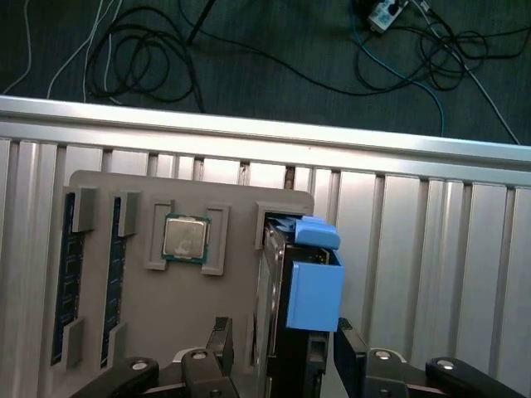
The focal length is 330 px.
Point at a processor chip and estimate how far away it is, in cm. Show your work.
Position in the image: (185, 244)
Edges: (183, 260), (188, 217)
Size in the image = √((188 - 183)² + (260 - 217)²) = 43 px
True size ≈ 3.6 cm
Depth = focal length · true size / size in the image = 330 · 3.6 / 43 = 27.6 cm
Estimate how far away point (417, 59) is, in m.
1.137
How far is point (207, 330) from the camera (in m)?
0.280
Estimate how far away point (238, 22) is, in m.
1.124
